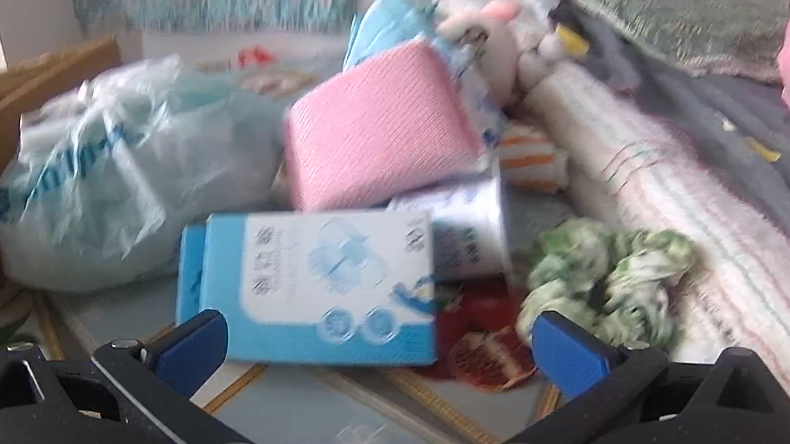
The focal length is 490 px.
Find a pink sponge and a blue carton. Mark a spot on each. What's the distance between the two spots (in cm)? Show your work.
Pink sponge: pixel (378, 134), depth ≈ 27.3 cm
Blue carton: pixel (318, 287), depth ≈ 22.4 cm
Gap in the image plane ≈ 8.4 cm
Depth gap = 27.3 - 22.4 = 4.9 cm
Distance = √(gap in the image plane² + depth gap²) = √(8.4² + 4.9²) = 9.7 cm
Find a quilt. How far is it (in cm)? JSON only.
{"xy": [712, 261], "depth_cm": 19.7}
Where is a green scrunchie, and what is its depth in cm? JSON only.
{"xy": [609, 281], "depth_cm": 22.1}
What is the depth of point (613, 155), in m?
0.28
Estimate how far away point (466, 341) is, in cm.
23.8
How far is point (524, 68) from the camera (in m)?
0.40
